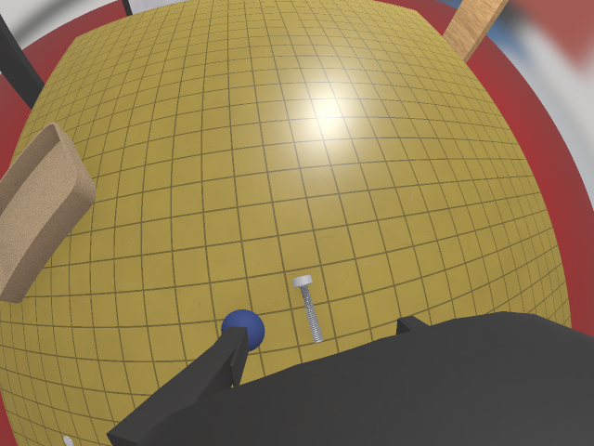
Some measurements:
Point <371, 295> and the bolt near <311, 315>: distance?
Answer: Around 71 millimeters.
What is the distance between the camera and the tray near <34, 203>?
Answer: Around 233 millimeters.
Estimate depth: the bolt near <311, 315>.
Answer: Around 228 millimeters.
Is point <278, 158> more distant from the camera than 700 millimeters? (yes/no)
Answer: No.
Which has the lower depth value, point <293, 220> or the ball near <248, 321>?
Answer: The ball near <248, 321>.
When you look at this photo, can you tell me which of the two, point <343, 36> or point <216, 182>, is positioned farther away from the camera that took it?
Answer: Point <343, 36>.
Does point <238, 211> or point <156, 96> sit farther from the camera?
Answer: Point <156, 96>.
